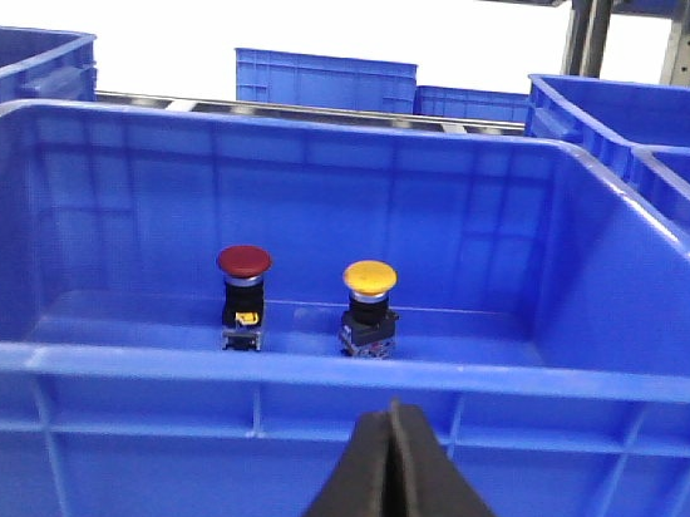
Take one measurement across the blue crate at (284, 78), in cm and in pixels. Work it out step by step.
True size ≈ 38.2 cm
Opposite edges: (237, 73), (414, 90)
Size in the image = √((414 - 237)² + (90 - 73)²) = 178 px
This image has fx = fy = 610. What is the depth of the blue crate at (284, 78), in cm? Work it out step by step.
Distance from the camera = focal length × true size / size in the image = 610 × 38.2 / 178 = 130.9 cm
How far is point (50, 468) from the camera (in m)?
0.213
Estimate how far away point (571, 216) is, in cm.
44.8
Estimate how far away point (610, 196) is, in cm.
39.2
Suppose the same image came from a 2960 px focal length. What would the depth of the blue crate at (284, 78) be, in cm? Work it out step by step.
Distance from the camera = focal length × true size / size in the image = 2960 × 38.2 / 178 = 635.2 cm
